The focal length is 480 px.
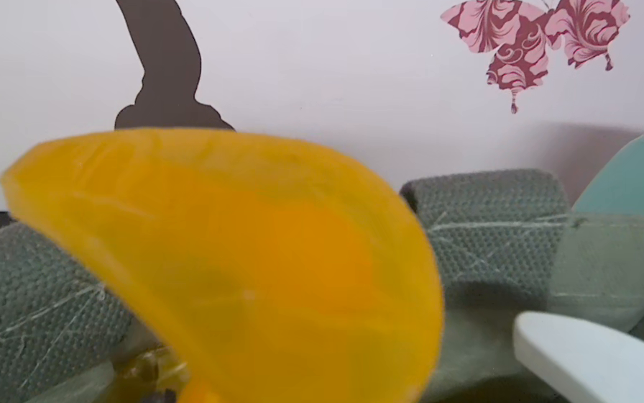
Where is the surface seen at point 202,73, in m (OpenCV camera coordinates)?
(-0.107, -0.107, 0.408)

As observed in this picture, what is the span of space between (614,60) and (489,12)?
14.9cm

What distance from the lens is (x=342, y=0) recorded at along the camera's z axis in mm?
389

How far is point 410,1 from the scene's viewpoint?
1.317 feet

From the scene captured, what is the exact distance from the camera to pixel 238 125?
45.5 cm

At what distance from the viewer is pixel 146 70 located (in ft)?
1.30

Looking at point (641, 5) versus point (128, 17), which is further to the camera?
point (641, 5)

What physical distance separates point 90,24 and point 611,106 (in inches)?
20.09

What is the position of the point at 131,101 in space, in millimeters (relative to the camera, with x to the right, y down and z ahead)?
(-174, -85, 412)

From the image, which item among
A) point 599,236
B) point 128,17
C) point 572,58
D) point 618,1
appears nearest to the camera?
point 599,236

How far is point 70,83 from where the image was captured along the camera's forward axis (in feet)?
1.27

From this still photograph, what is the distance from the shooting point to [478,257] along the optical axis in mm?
139

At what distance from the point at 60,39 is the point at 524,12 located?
39.5 centimetres

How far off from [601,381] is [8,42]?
42.0 cm

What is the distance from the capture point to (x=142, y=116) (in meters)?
0.42

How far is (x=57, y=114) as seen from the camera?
0.40 meters

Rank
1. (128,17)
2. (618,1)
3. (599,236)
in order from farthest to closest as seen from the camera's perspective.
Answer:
(618,1)
(128,17)
(599,236)

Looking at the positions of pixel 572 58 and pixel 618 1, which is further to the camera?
pixel 572 58

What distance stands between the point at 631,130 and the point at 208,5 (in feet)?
1.53

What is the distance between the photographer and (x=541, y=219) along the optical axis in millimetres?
139

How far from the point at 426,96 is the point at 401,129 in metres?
0.04

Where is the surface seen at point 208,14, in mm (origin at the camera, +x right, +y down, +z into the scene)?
(-94, -143, 372)

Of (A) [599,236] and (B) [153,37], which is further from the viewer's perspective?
(B) [153,37]
